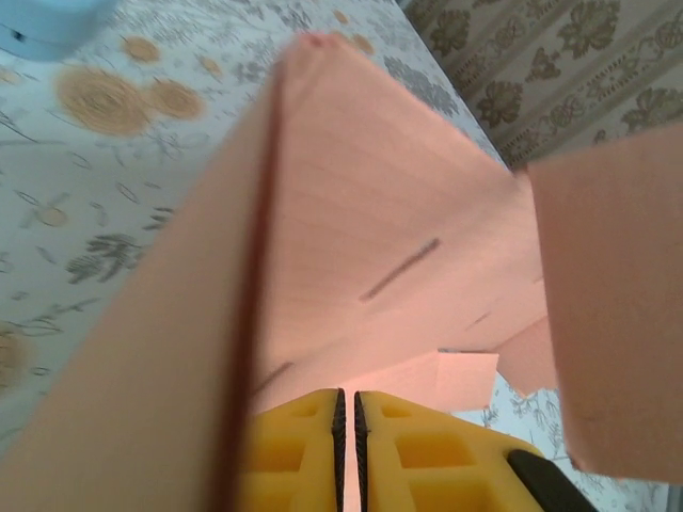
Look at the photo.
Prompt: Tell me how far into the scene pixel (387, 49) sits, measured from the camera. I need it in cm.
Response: 49.9 cm.

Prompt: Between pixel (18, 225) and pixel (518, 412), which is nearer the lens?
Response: Pixel (18, 225).

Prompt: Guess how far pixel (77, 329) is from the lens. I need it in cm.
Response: 15.9 cm.

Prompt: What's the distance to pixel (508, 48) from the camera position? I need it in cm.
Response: 58.8 cm.

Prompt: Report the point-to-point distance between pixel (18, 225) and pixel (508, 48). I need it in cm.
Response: 62.6 cm.

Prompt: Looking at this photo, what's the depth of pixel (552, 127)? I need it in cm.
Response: 56.9 cm.

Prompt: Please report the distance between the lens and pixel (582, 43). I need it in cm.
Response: 52.7 cm.

